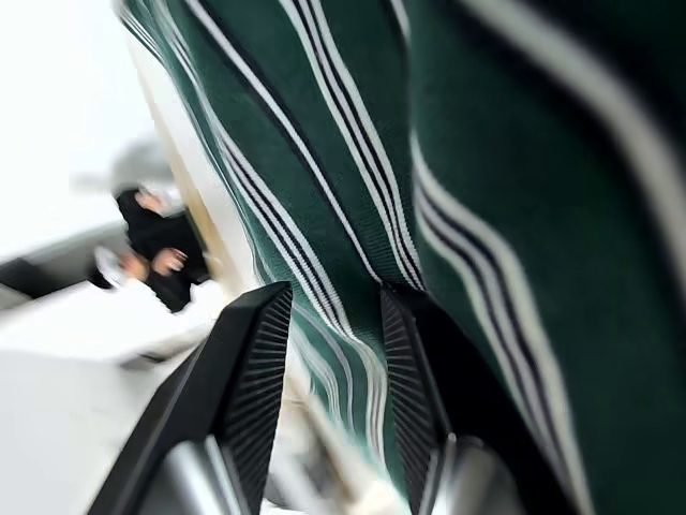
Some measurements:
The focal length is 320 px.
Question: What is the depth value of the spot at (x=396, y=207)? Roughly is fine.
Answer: 8 centimetres

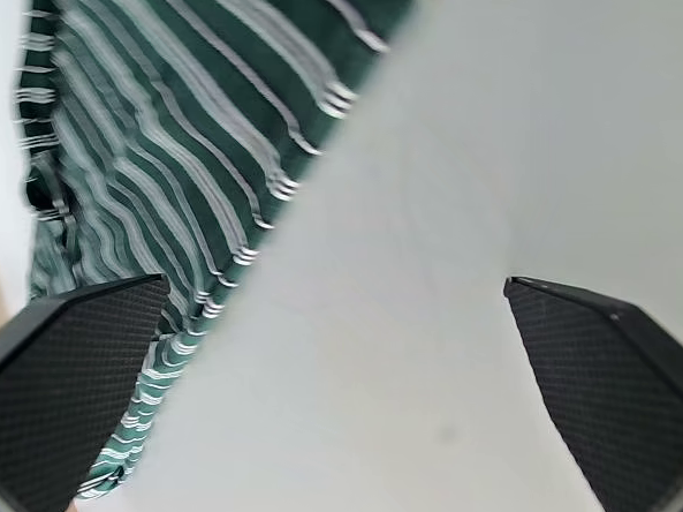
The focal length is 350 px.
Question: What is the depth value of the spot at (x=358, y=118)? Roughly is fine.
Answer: 12 centimetres

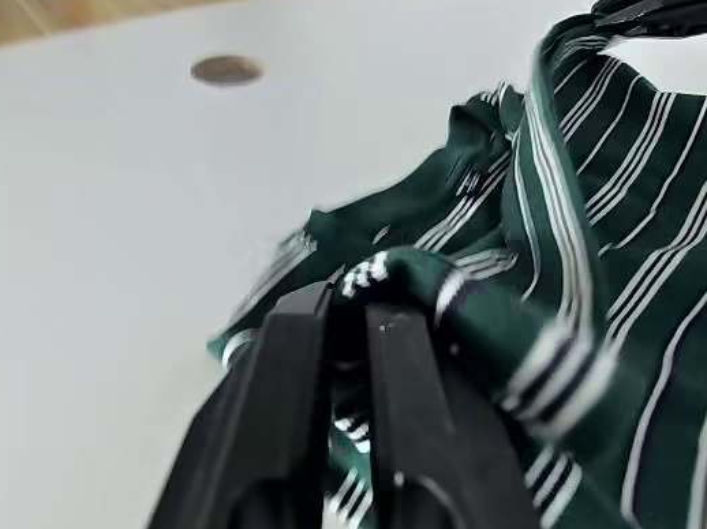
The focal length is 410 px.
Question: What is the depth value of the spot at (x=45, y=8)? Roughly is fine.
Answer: 36 centimetres

